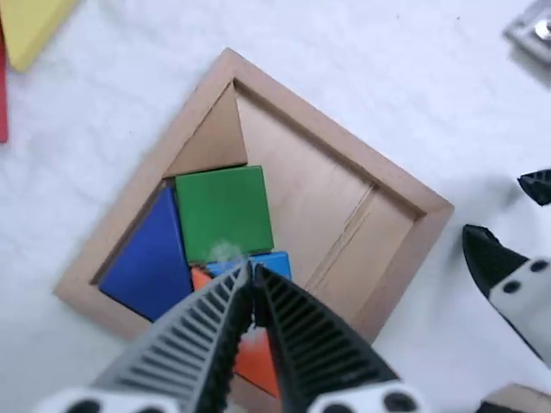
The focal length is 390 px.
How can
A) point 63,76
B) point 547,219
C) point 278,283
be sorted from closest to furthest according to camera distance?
point 278,283, point 63,76, point 547,219

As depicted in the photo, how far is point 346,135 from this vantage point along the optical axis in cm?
15.2

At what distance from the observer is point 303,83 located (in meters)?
0.155

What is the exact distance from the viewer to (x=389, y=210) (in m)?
0.159

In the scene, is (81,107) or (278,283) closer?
(278,283)

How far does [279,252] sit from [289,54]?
0.078 m

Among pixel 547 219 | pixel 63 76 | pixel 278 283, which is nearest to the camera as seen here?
pixel 278 283

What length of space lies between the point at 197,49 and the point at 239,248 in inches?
3.05

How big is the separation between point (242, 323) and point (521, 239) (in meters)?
0.128

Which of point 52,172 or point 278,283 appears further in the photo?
point 52,172

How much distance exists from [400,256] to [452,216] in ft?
0.095

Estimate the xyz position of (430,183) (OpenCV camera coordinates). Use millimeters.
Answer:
(68, -7, 162)

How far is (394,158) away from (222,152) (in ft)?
0.231

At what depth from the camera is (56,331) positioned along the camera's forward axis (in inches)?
5.78

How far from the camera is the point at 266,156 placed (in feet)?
0.501

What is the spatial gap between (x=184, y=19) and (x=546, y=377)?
0.213m

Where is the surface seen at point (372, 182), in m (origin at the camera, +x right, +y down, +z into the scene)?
(0.043, -0.008, 0.158)

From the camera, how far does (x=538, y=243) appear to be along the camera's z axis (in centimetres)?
16.8

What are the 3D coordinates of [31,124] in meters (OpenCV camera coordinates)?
(-0.086, -0.028, 0.144)

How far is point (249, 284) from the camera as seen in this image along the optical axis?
123 mm

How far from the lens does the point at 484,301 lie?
0.166 meters

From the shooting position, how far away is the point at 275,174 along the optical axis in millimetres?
154

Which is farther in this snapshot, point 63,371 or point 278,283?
point 63,371
